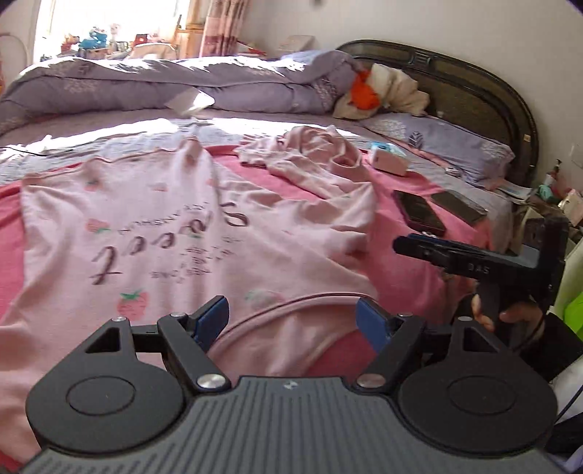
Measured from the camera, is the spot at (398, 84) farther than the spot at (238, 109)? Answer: Yes.
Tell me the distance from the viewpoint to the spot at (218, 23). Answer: Roughly 170.4 cm.
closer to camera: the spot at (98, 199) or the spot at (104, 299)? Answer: The spot at (104, 299).
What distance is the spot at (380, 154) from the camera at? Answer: Roughly 66.1 cm.
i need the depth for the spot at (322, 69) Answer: Roughly 114.0 cm.
